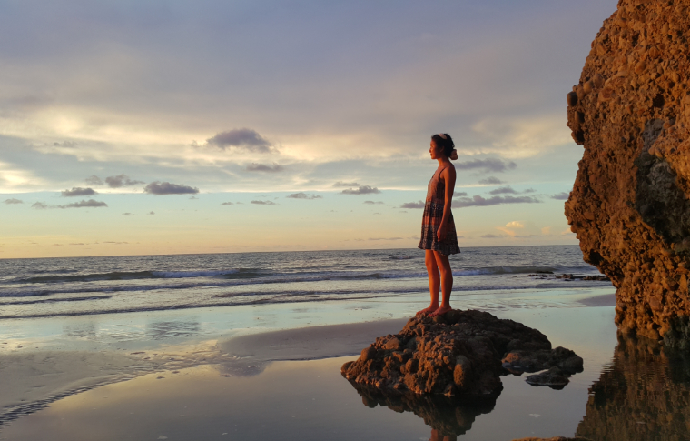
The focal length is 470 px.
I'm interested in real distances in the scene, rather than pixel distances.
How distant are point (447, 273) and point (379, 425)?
7.60ft

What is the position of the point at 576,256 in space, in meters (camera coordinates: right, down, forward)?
(27.74, 4.34, 56.59)

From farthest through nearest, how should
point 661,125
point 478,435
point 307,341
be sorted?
point 307,341 → point 661,125 → point 478,435

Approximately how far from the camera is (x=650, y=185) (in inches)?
195

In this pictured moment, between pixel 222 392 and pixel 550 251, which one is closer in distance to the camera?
pixel 222 392

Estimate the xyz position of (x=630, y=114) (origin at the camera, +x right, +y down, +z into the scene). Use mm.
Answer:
(3200, -1190, 5305)

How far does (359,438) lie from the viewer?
297 cm

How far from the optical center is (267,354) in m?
5.79

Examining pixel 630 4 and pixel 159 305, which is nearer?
pixel 630 4

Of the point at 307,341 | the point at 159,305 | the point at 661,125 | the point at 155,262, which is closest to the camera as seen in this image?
the point at 661,125

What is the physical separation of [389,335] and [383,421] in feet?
4.73

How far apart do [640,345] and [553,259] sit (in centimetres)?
4782

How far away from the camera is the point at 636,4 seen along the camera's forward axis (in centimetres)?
536

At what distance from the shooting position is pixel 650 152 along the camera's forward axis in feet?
16.0

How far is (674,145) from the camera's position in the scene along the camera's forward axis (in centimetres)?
459

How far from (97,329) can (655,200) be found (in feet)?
27.8

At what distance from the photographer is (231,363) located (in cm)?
531

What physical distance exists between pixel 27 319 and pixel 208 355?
6889 millimetres

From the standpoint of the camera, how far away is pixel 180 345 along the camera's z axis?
6.42m

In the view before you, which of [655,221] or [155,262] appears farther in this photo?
[155,262]

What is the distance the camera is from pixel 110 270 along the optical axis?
4194 centimetres

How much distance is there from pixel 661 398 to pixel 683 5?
3857mm

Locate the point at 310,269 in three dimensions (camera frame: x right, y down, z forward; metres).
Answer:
(-2.60, 3.65, 35.22)
